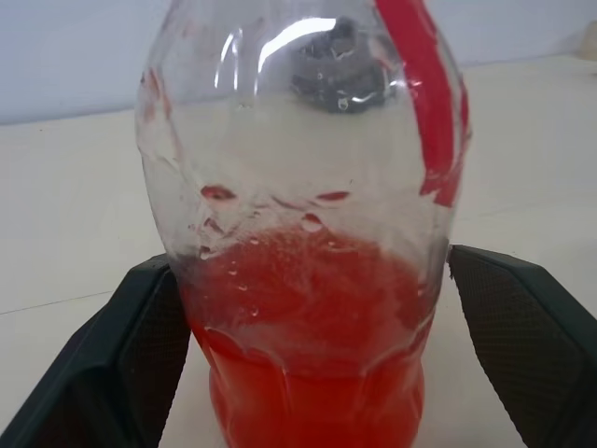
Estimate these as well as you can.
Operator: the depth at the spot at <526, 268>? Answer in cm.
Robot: I'd say 7.5 cm.
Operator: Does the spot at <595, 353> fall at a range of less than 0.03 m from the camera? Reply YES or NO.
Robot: NO
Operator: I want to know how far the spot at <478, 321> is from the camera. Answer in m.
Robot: Roughly 0.084 m.
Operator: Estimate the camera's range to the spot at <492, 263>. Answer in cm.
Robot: The spot at <492, 263> sits about 8.0 cm away.
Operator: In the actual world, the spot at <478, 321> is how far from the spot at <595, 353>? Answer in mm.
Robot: Looks like 28 mm.
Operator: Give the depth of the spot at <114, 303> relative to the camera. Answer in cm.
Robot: I'd say 6.7 cm.
